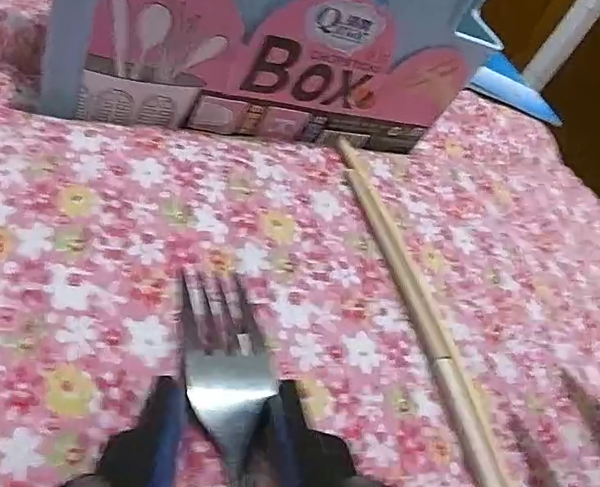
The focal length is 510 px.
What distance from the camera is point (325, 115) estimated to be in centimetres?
20.7

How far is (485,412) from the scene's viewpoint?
16.5 cm

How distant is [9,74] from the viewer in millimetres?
176

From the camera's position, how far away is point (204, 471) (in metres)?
0.11

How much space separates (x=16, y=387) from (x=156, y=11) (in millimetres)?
120

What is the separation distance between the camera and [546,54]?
53.68 inches

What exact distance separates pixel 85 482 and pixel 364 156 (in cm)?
18.4

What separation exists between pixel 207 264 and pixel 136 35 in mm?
80

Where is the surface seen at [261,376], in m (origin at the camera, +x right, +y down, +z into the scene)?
(-0.010, 0.035, 0.127)

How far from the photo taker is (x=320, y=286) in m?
0.17

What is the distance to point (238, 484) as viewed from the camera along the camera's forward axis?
0.11 metres

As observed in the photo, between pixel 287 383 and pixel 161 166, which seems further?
pixel 161 166

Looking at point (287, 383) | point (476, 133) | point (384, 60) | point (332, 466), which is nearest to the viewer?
point (332, 466)

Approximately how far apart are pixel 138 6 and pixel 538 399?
20.6cm

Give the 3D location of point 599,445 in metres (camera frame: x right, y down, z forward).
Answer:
(0.137, 0.087, 0.184)

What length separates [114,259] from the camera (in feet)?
0.45

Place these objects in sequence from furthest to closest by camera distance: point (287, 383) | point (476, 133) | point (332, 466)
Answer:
point (476, 133) > point (287, 383) > point (332, 466)

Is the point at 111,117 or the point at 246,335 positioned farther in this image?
the point at 111,117

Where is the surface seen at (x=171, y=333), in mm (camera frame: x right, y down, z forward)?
(-35, 24, 132)

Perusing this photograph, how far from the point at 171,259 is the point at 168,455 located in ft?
0.23

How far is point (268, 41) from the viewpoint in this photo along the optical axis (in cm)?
16.5

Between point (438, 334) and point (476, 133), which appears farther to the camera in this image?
point (476, 133)

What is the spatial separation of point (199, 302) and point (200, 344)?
15 mm
